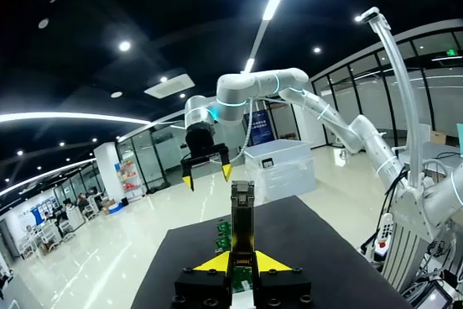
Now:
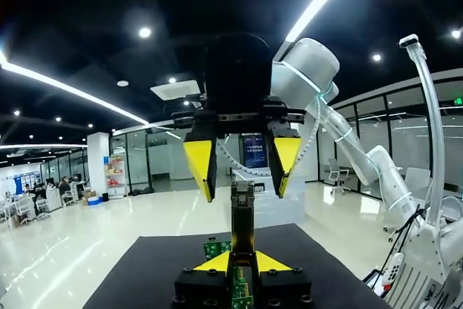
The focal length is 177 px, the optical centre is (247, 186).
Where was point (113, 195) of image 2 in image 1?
[132, 197]
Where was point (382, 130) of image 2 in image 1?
[380, 86]
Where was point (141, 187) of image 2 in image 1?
[157, 184]
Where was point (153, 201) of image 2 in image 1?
[172, 194]
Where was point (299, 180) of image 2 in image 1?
[305, 149]
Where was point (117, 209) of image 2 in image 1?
[139, 210]
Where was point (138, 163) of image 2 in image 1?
[149, 161]
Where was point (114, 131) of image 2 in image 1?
[119, 138]
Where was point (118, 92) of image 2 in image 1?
[114, 103]
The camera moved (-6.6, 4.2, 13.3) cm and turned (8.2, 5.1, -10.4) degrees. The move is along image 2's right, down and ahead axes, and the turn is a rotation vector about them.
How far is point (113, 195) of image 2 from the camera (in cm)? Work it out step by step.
Match in image 1: (132, 197)
Lens distortion: too large to triangulate
Depth ~ 457.9 cm
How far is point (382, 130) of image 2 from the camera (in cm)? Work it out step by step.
Match in image 1: (380, 86)
Lens distortion: too large to triangulate
Depth ~ 294.8 cm
